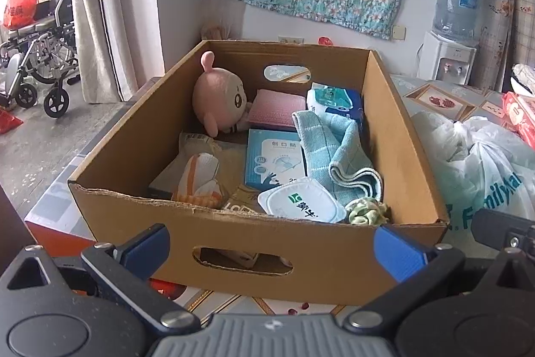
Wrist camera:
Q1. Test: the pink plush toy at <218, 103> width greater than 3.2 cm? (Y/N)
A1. Y

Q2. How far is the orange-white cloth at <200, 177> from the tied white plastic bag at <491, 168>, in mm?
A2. Roughly 311 mm

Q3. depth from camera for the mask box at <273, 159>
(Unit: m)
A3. Roughly 0.380 m

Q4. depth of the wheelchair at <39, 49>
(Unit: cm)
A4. Roughly 122.2 cm

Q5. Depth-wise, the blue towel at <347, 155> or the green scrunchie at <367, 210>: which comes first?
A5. The green scrunchie

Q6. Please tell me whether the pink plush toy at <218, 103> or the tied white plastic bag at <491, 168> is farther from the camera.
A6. The pink plush toy

